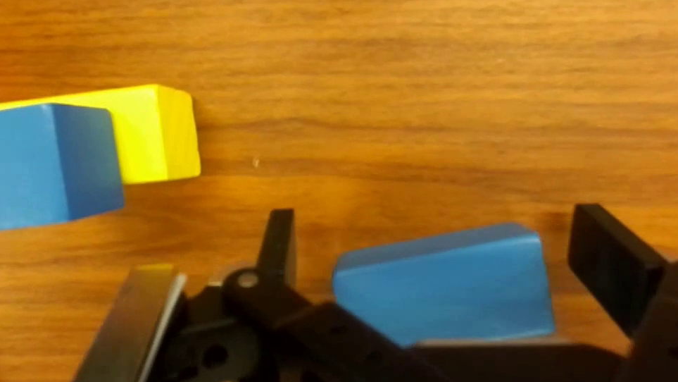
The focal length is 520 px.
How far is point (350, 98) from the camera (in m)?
0.180
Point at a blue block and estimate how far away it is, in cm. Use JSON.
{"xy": [34, 162], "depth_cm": 12.8}
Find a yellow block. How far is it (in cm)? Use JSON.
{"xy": [153, 116], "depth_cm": 15.4}
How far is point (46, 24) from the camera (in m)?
0.189
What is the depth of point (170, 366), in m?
0.102
